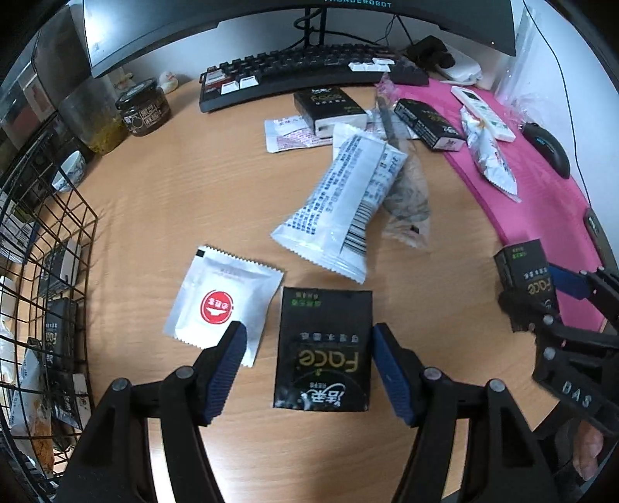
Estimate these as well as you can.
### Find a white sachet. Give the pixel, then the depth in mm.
(222, 300), 137 mm

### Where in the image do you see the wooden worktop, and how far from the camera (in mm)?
(174, 216), 170 mm

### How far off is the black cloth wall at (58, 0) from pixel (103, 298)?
black cloth wall not visible

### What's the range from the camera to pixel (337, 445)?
105 mm

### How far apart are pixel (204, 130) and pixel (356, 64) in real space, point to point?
210 mm

